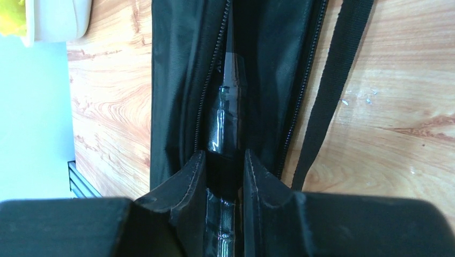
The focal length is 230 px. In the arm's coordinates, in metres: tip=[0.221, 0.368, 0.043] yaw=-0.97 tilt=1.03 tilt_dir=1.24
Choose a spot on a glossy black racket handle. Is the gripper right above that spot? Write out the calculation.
Glossy black racket handle: pixel (225, 123)
Going straight down, the gripper lands at: (246, 148)
Offset right in the picture ~ 0.019 m, after correcting for the viewing angle (in raw pixels, the point is left of the landing spot)
Offset up in the picture ~ 0.022 m
Picture right, in the arm's axes = (cos(yaw), sin(yaw)) = (cos(-0.97), sin(-0.97)) = (0.565, -0.825)
Picture up, in the arm's axes = (-sin(yaw), cos(yaw)) = (0.825, 0.565)
Move = offset right * picture right + offset up * picture up = 0.019 * (0.565, -0.825) + 0.022 * (0.825, 0.565) = (0.029, -0.003) m
Target = tip + move = (0.221, 0.368) + (0.029, -0.003) = (0.250, 0.365) m
Length of the move = sqrt(0.029**2 + (-0.003)**2) = 0.029 m
Lined up (within 0.02 m)? 0.029 >= 0.02, so no
